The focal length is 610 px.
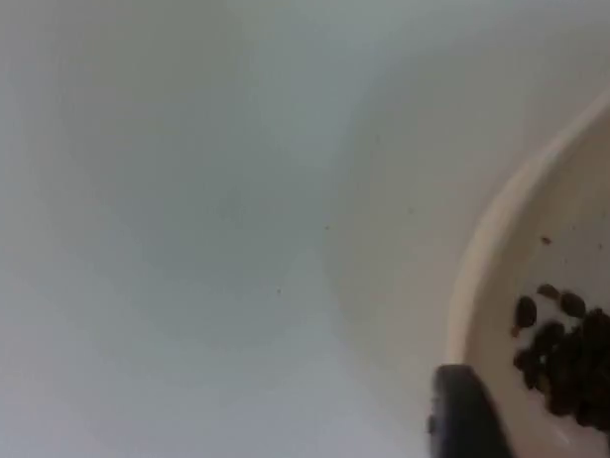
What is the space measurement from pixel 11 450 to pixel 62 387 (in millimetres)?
26

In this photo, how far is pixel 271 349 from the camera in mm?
198

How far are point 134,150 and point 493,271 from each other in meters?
0.121

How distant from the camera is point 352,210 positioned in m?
0.198

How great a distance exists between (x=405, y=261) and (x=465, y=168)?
0.119ft

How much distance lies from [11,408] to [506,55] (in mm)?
193

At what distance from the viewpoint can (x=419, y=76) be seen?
0.197 meters

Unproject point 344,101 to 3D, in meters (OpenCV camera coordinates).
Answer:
(0.013, -0.041, 0.196)

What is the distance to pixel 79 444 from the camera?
194 millimetres

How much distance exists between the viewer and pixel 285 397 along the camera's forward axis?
0.199m

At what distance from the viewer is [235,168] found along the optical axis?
7.64 inches

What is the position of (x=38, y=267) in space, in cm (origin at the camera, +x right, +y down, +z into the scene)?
(-8.3, 1.2, 19.0)

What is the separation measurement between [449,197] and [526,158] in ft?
0.093

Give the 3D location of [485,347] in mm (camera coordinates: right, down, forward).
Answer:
(59, 39, 199)

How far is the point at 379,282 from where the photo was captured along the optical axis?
7.86 inches

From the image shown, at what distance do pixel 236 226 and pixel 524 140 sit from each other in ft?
0.322

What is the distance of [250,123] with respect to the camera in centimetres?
19.4

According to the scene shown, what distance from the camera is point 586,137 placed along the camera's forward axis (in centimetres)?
20.0
